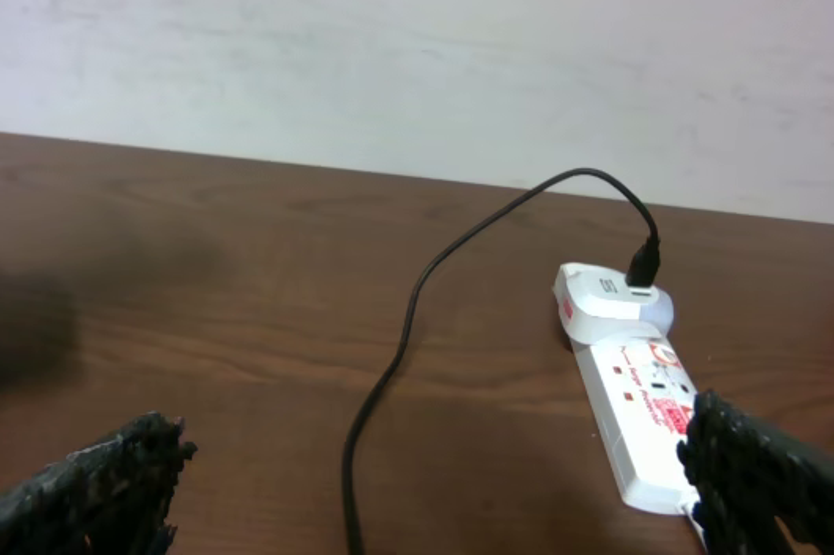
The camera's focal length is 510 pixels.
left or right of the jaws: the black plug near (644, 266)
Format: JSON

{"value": "right"}

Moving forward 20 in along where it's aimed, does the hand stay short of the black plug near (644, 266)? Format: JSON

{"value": false}

